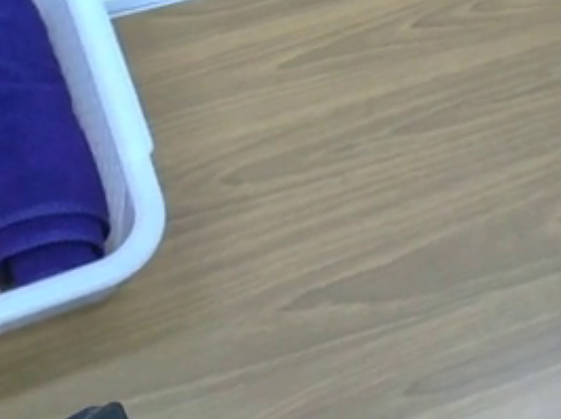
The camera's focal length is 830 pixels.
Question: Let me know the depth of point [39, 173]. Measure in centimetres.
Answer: 45.5

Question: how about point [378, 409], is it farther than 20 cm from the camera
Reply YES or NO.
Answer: YES

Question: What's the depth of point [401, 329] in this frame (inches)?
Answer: 19.1

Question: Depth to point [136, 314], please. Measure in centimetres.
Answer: 49.1

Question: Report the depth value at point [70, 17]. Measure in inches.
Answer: 18.3

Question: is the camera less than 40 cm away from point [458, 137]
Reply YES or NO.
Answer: NO

